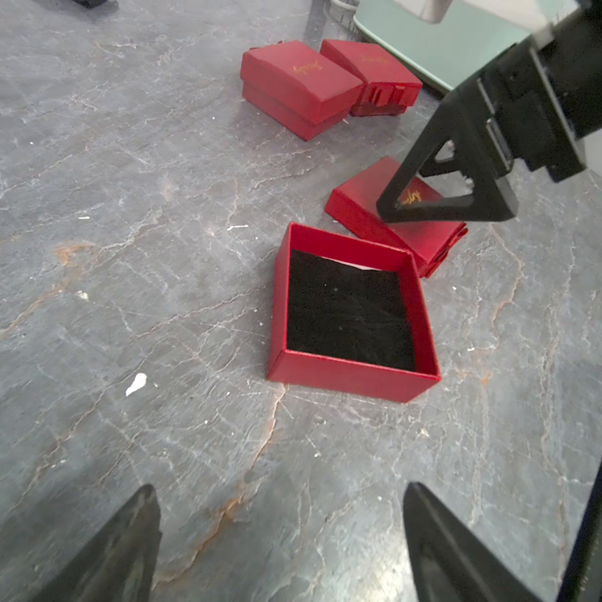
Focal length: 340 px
Prompt: Is the separation between the open box located at <352, 312> and the tool tip below 0.18 meters? Return a boolean.
Response: true

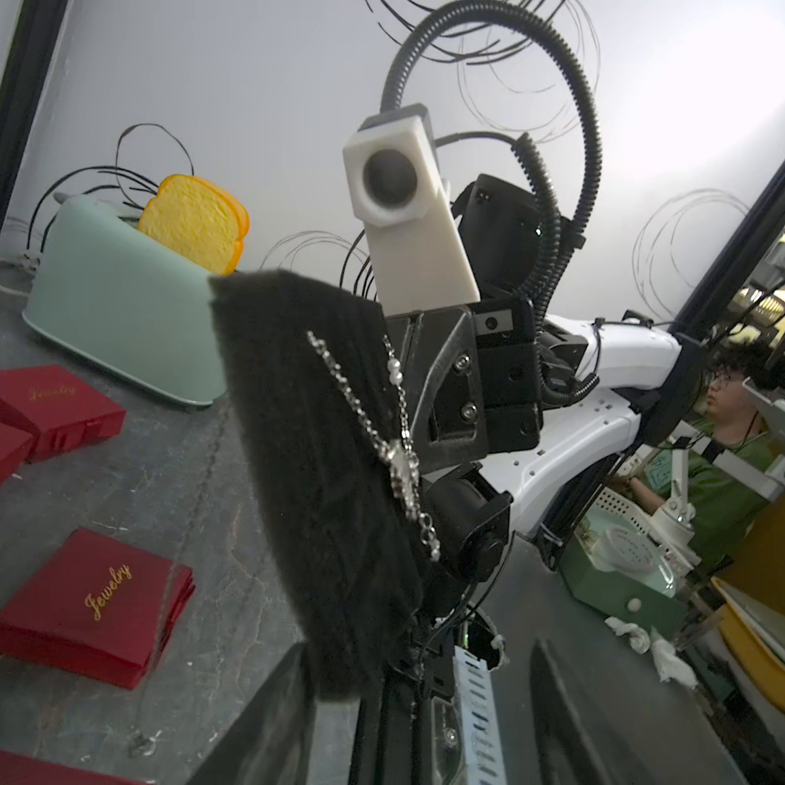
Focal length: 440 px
Prompt: Is the separation between the red box located at <89, 606> and the tool tip below 0.67 meters? Return a boolean.
Response: true

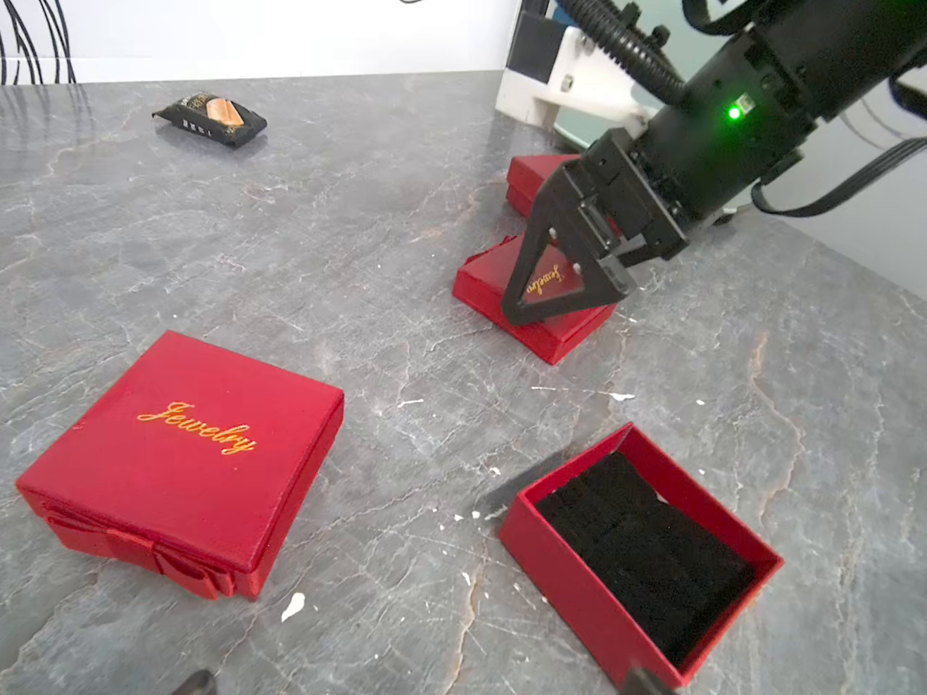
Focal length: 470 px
Prompt: Is the separation between the closed red jewelry box located at <187, 460> and the tool tip below 0.077 meters? Return a boolean.
Response: false

